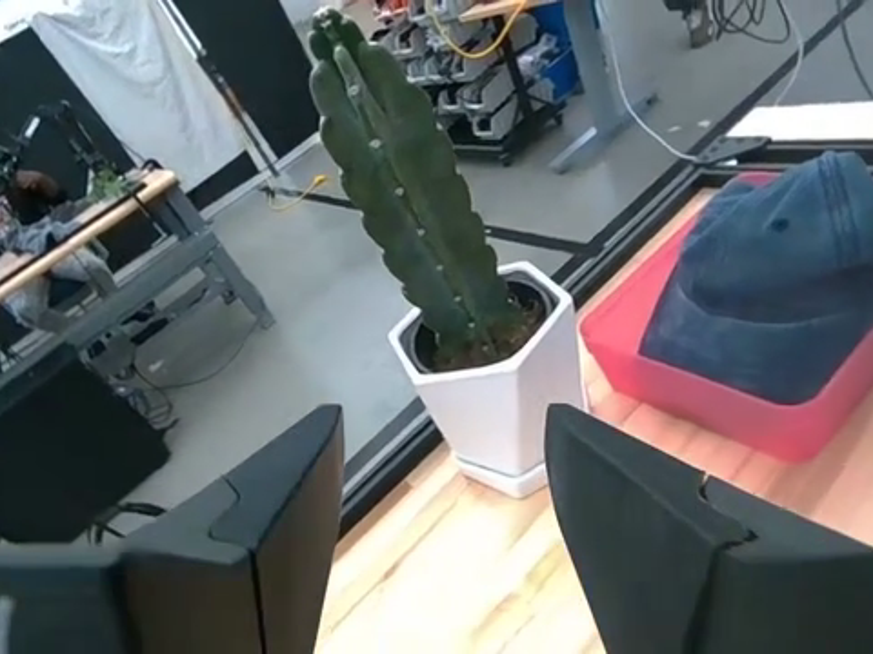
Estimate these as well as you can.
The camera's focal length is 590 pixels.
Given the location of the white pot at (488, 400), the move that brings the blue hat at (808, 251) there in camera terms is 8.1 inches left, 4.0 inches down and 1.3 inches forward.
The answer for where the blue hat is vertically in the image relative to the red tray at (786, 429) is up.
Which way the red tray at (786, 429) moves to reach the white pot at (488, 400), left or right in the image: left.
